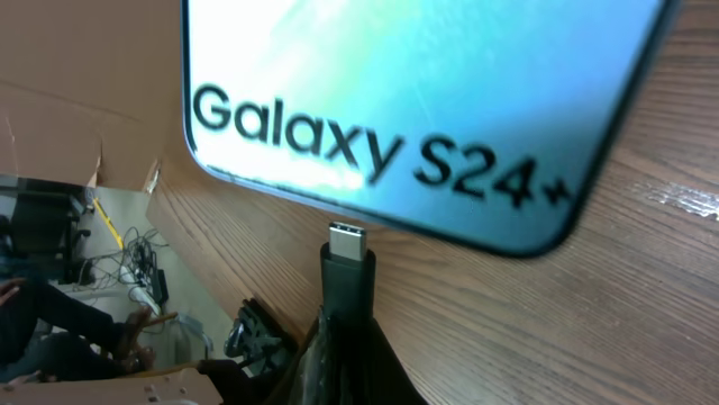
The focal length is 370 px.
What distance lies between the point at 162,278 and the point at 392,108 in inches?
110.09

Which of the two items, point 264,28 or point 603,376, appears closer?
point 264,28

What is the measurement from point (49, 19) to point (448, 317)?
0.74 m

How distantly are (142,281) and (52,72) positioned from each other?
2.41 meters

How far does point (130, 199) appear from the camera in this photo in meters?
2.90

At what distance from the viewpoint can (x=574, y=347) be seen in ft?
1.01

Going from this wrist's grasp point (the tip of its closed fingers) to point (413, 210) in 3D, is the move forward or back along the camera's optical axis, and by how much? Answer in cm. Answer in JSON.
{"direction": "back", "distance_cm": 2.9}

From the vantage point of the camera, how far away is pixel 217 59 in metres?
0.07

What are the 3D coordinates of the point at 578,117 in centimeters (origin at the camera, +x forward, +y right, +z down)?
(5.3, 3.3, -1.2)

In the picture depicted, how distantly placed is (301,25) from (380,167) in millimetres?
27

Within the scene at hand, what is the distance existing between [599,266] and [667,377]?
89 mm

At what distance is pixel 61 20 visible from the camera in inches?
23.10

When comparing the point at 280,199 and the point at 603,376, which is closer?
the point at 603,376

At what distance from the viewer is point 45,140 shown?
0.66 meters

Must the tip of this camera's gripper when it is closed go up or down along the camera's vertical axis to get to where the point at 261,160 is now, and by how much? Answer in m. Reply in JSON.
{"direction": "up", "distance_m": 0.043}

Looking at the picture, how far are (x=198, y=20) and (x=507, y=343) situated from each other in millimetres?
363

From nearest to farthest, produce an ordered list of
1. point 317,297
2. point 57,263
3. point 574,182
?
1. point 574,182
2. point 317,297
3. point 57,263

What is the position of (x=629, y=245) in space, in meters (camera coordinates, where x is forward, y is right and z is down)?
(0.293, 0.222, 0.036)

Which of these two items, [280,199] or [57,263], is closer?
[280,199]

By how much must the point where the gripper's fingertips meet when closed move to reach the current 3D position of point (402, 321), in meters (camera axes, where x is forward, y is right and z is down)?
(0.311, 0.052, 0.099)

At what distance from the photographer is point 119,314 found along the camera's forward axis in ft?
8.88

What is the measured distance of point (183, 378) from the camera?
0.31 m

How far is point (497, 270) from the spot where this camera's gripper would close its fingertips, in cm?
29.3

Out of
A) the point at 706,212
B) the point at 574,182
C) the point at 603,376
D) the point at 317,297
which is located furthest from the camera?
the point at 317,297

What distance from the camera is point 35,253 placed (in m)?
3.32

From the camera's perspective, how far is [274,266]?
0.54 metres

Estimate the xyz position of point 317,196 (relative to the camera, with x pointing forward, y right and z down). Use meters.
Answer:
(0.070, -0.007, -0.001)
